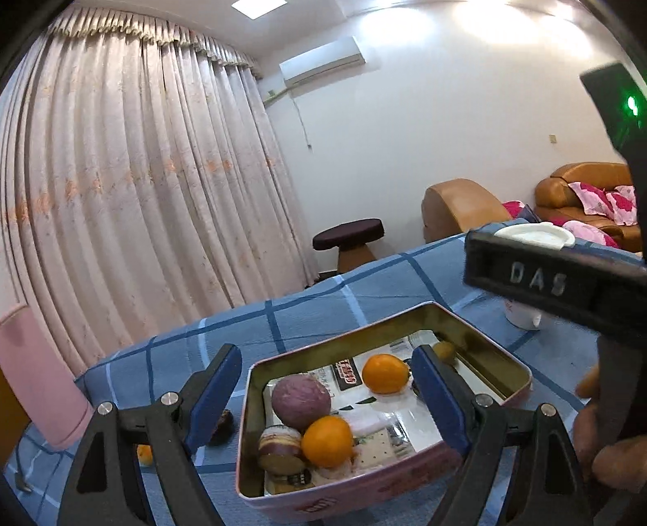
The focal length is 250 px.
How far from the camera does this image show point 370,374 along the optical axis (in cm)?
19.7

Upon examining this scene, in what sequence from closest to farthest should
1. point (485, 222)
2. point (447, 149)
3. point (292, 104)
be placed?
1. point (485, 222)
2. point (447, 149)
3. point (292, 104)

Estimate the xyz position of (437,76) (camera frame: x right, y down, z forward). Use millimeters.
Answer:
(1071, -1811, 1732)

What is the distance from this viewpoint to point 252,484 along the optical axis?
0.114 m

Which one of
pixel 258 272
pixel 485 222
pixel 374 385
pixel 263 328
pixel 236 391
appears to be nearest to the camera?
pixel 374 385

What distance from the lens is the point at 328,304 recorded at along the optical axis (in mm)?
321

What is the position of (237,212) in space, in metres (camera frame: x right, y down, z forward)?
(-0.613, -0.364, 1.711)

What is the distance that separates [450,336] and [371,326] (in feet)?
0.271

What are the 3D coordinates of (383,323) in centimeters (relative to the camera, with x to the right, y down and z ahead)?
(6.1, 6.0, 24.2)

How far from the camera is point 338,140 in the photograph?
89.53 inches

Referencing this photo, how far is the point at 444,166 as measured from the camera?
2.085 meters

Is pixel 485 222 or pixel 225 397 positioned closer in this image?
pixel 225 397

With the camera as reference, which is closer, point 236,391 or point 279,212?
point 236,391

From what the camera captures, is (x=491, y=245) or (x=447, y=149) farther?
(x=447, y=149)

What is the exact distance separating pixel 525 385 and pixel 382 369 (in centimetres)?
11.9

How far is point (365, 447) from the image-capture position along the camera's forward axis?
150mm

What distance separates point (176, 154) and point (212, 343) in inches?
54.69

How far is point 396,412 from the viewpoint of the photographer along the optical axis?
0.570 feet

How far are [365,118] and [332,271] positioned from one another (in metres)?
1.635

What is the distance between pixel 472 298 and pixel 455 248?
8.9 centimetres

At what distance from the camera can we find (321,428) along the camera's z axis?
5.80 inches

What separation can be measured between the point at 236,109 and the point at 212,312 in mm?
1670

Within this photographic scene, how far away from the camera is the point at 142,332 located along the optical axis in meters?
0.905
